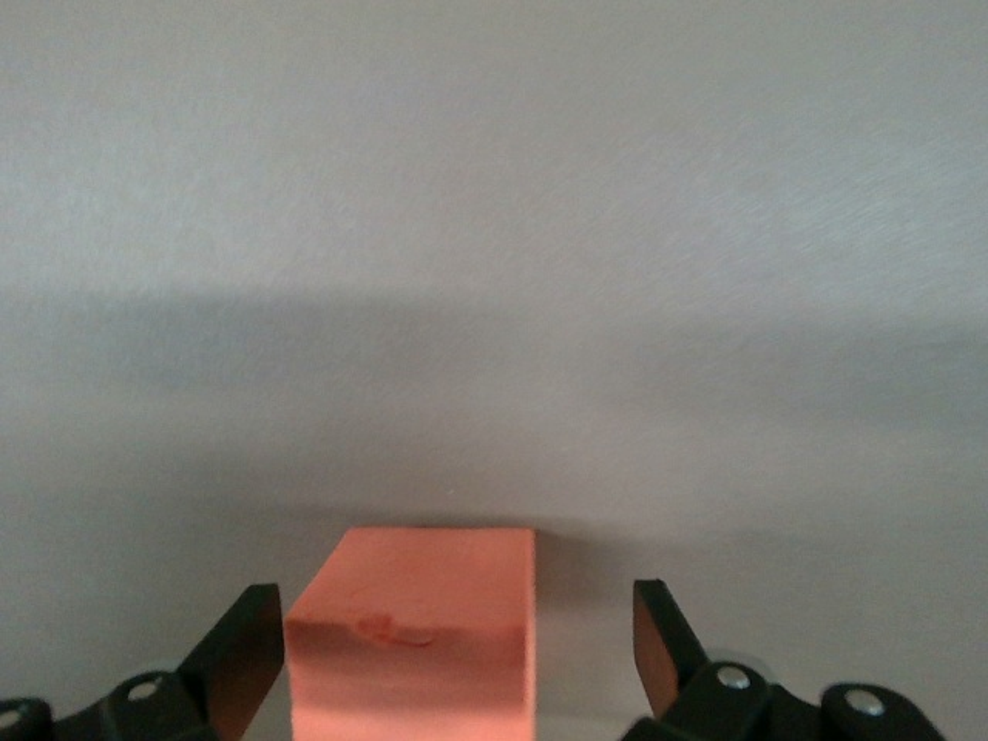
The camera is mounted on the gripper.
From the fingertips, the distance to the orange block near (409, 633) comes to 1.2 inches.
